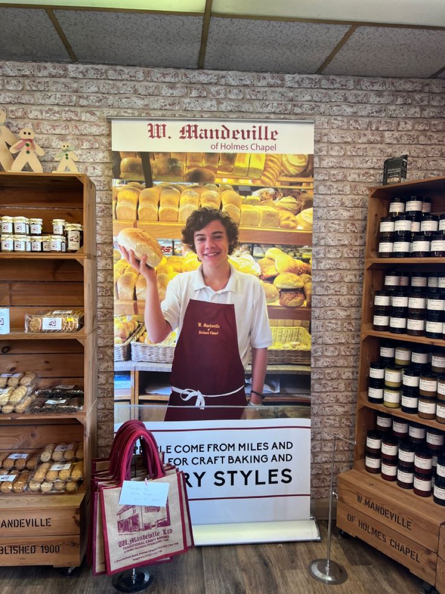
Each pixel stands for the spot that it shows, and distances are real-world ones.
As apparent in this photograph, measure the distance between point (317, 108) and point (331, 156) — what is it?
0.92ft

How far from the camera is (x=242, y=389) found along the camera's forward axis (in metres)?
2.46

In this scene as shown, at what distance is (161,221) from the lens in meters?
2.38

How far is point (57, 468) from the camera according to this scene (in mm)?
2217

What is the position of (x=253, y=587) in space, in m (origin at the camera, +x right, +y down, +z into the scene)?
(0.14, 1.38, 2.06)

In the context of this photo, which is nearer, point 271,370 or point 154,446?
point 154,446

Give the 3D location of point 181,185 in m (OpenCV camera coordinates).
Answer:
(-0.22, -0.61, 2.38)

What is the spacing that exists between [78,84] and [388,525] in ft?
9.18

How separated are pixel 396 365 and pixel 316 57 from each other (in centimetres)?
168

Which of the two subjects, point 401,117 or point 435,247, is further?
point 401,117

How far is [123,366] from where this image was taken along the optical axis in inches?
93.9

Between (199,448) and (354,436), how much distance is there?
958mm

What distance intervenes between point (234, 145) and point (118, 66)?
757 mm

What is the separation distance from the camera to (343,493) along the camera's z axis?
7.83 ft

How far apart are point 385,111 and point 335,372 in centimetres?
155

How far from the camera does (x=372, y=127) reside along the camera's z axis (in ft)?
8.28

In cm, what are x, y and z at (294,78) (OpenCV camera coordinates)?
(40, -123, 246)

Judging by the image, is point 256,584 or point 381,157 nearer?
point 256,584

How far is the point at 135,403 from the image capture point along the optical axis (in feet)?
7.91

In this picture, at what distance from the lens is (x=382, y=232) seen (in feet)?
7.75

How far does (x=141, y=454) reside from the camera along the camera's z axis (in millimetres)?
2227
